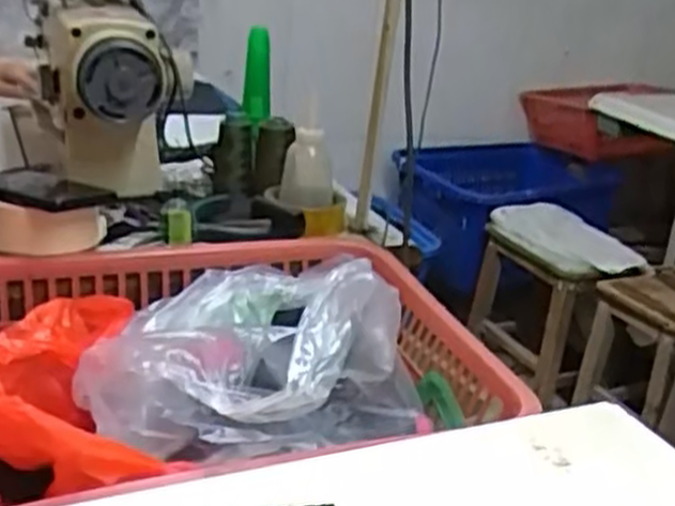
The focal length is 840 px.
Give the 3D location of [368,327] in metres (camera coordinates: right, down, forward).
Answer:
(0.025, 0.061, 0.678)

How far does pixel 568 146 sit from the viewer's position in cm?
238.0

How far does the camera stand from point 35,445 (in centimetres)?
53.0

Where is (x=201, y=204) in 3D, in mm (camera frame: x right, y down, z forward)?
(-166, -59, 1044)

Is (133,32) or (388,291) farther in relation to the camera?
(133,32)

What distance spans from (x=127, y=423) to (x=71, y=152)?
544 millimetres

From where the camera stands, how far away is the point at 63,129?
102.1 centimetres

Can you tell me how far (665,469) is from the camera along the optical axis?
568 mm

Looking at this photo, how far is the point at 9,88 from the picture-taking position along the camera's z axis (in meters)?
1.482

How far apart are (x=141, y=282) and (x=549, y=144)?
1.835 m

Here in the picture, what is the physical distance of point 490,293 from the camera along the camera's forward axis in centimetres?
212.6

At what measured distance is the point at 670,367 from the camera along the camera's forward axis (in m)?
1.556

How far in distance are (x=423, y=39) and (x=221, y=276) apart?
1.130 ft

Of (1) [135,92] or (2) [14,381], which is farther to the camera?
(1) [135,92]

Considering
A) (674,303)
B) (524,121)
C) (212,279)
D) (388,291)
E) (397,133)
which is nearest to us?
(388,291)

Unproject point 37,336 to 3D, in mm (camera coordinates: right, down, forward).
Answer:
(-204, 57, 583)

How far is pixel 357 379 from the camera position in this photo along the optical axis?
2.265ft

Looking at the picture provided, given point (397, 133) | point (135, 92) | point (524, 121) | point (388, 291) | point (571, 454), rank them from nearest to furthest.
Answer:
point (571, 454) → point (388, 291) → point (135, 92) → point (397, 133) → point (524, 121)

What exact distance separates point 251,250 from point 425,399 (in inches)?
10.55

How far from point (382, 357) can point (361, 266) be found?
10.7 centimetres

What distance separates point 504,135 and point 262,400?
83.42 inches

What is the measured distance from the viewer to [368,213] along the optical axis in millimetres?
1017

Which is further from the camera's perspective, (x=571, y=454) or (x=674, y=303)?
(x=674, y=303)
